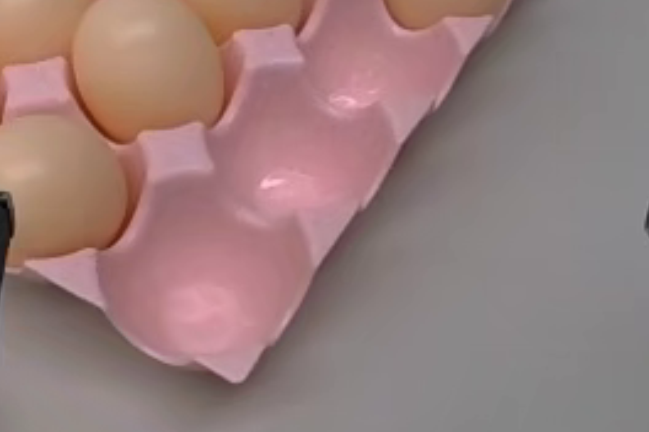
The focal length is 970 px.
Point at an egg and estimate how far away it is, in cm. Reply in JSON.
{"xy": [146, 57], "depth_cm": 24.7}
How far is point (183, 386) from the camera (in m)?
0.23
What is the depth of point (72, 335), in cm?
24.0
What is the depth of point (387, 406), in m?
0.23
